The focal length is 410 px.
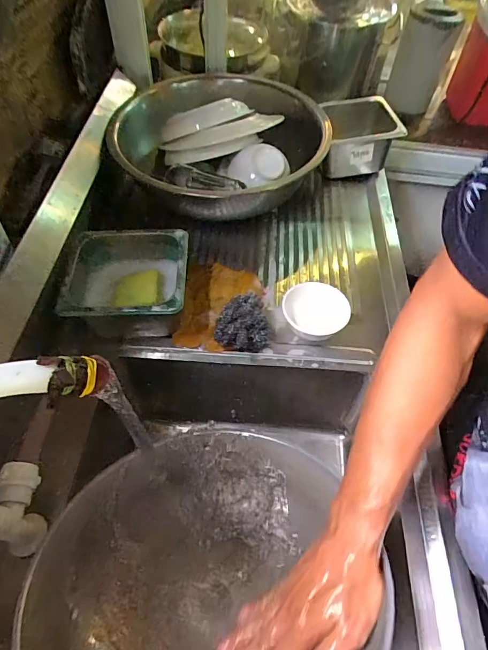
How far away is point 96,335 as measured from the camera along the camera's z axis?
615 millimetres

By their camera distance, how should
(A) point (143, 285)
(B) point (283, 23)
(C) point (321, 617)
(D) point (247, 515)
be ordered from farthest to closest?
(B) point (283, 23)
(A) point (143, 285)
(D) point (247, 515)
(C) point (321, 617)

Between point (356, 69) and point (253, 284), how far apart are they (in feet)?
2.590

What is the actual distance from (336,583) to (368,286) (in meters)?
0.707

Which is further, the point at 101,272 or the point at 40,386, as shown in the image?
the point at 101,272

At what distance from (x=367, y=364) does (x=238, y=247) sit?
0.362 m

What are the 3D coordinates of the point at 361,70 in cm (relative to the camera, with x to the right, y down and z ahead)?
(32.0, -69.2, 111.3)

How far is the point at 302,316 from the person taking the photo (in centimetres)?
60.6

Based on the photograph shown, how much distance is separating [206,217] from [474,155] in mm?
734

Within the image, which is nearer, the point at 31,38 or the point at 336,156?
the point at 31,38

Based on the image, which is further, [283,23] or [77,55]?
[283,23]

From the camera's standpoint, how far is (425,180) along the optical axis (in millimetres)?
1078

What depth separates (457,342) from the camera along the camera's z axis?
0.349 m

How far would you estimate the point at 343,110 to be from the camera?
2.927 ft

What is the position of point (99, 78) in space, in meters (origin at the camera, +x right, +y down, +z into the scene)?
(-0.286, -0.490, 0.812)

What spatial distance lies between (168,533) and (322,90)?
113.7 centimetres

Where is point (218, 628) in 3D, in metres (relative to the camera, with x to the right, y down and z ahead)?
(-0.026, 0.310, 0.417)

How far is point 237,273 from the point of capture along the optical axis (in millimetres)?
693

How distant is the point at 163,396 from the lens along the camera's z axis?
0.799 meters

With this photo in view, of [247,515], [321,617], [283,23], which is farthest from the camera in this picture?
[283,23]

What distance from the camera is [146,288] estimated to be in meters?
0.625

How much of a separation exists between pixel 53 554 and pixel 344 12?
1.157 m

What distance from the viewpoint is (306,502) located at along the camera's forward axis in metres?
0.494
